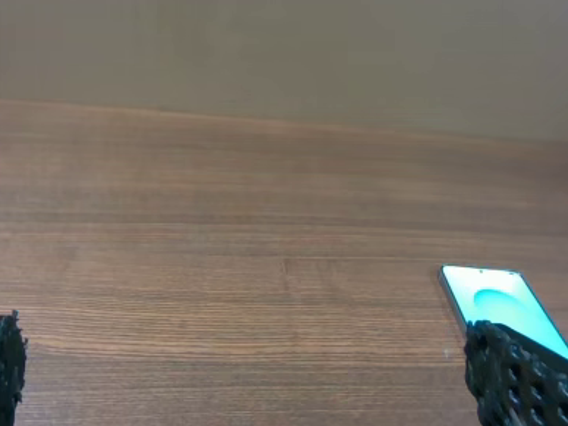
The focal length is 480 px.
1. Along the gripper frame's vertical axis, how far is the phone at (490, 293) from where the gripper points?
The gripper should go 0.174m down.
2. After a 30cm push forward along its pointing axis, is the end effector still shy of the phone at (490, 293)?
No.
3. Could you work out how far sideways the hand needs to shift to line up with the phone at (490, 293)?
0.186m right or so.
